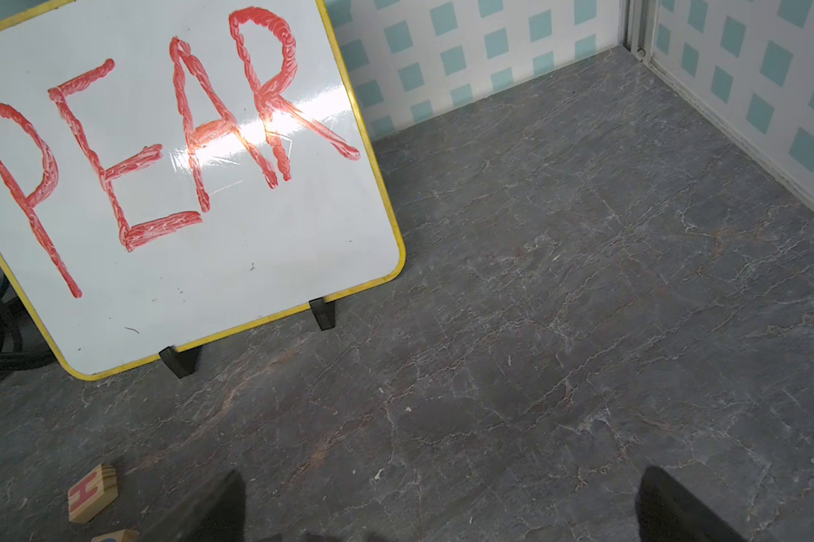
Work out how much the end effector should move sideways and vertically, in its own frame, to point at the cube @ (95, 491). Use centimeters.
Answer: Left 29.2 cm, then down 21.4 cm.
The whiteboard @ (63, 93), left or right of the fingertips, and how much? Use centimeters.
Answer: Left 31.3 cm.
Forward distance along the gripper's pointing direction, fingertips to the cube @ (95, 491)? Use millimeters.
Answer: Approx. 158 mm.
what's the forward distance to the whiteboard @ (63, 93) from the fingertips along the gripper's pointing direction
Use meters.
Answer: Approx. 0.288 m.
